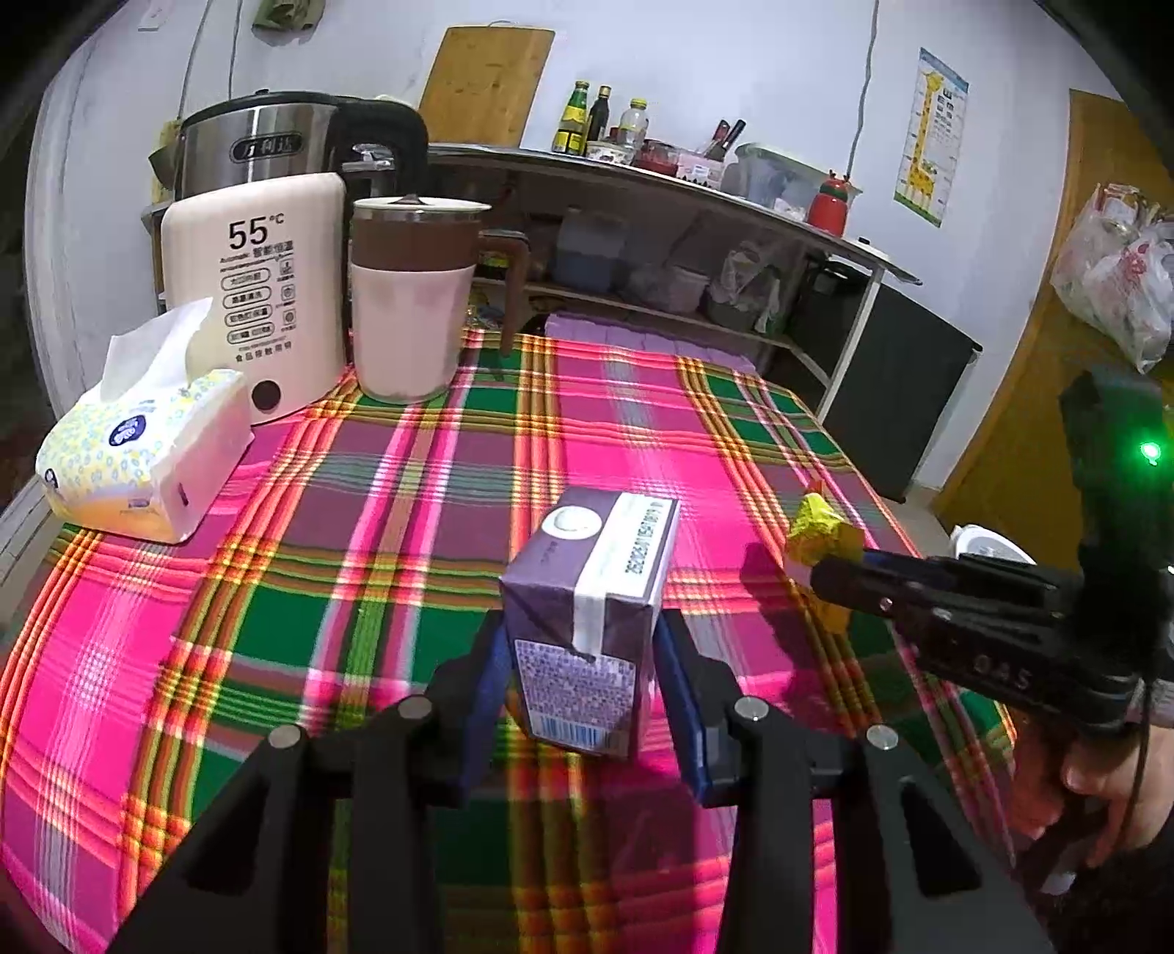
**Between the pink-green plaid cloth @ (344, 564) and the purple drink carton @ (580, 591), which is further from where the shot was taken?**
the pink-green plaid cloth

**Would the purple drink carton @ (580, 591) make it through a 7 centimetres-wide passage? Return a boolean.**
true

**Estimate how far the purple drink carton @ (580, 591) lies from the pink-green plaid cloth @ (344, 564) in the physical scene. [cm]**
13.1 centimetres

